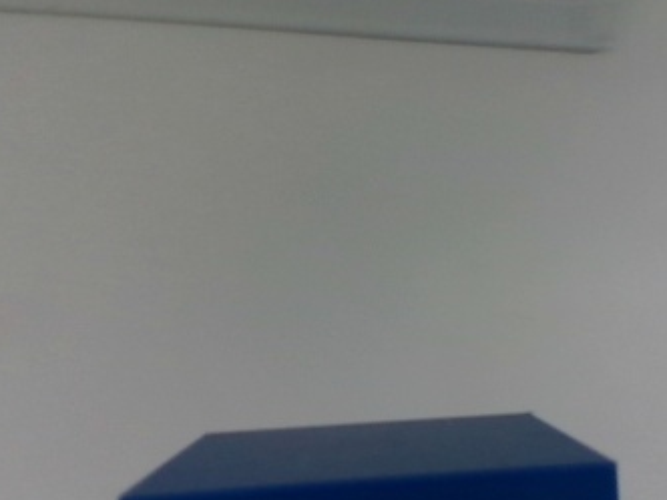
**Question:** Depth reading at the point at (533, 199)?
[A] 24 cm [B] 37 cm
**Answer:** A

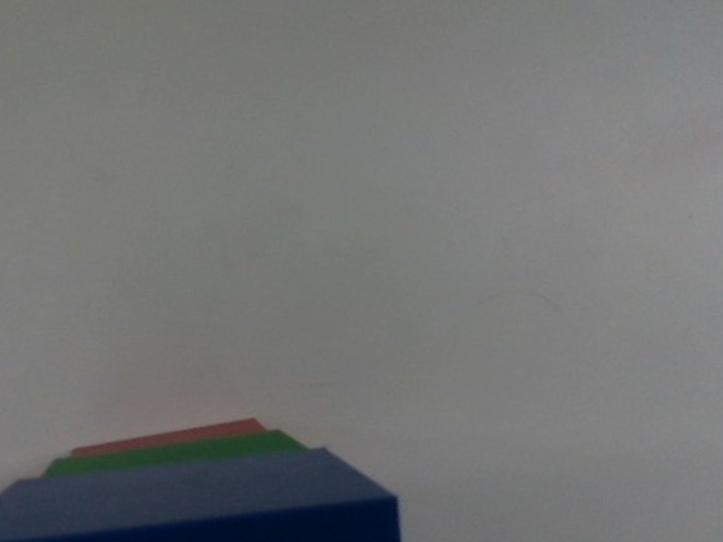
**Question:** Depth reading at the bare table at (465, 198)?
[A] 151 cm [B] 44 cm [C] 23 cm [D] 81 cm
**Answer:** C

